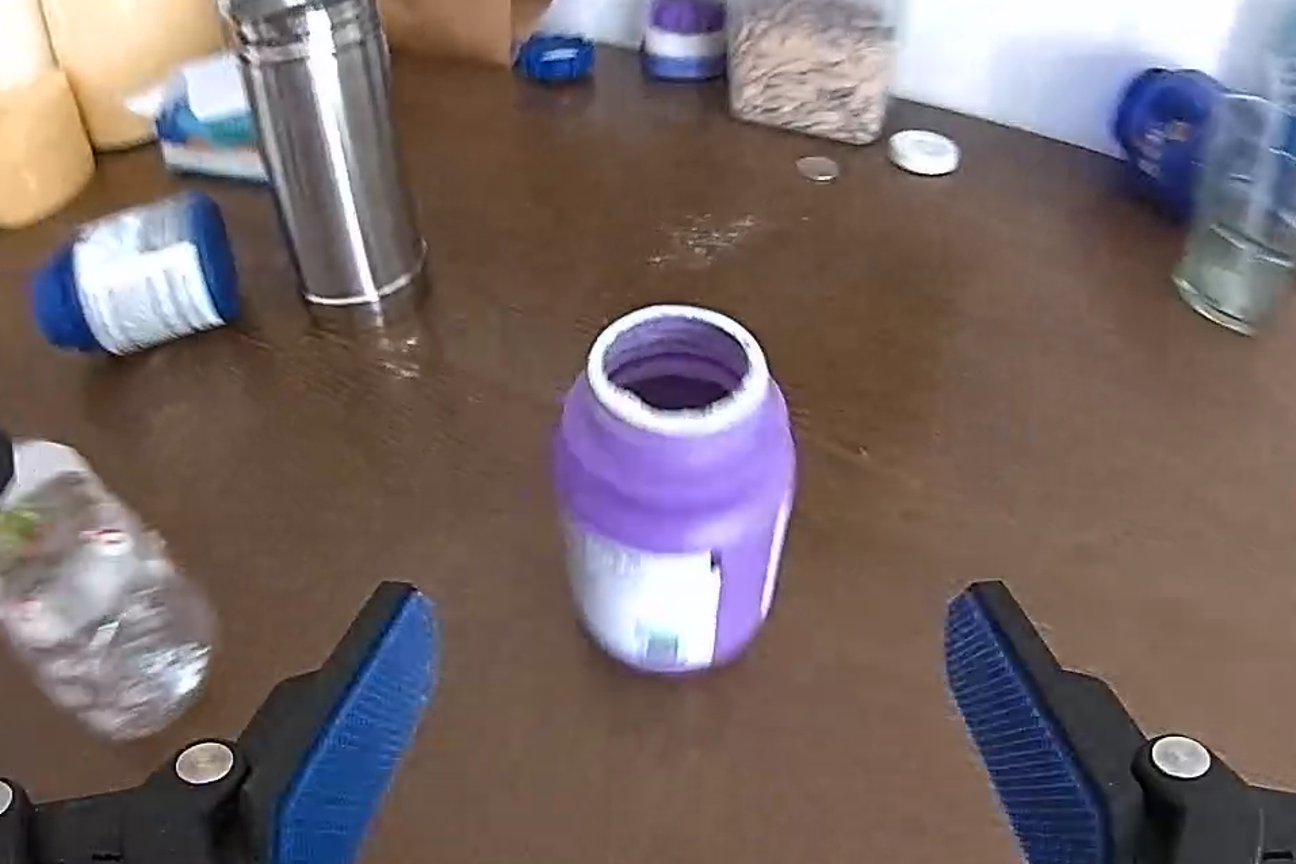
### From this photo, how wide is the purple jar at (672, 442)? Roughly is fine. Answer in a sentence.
The purple jar at (672, 442) is approximately 6 cm in width.

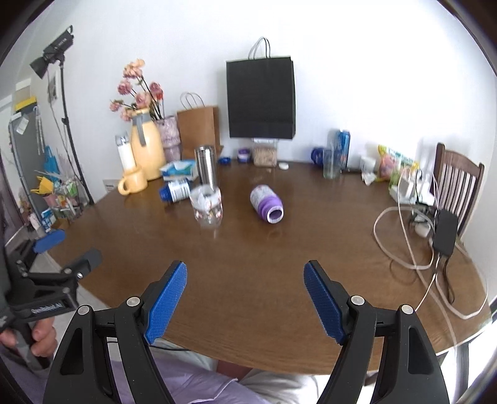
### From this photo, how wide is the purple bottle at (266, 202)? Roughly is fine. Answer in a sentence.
The purple bottle at (266, 202) is approximately 6 cm in width.

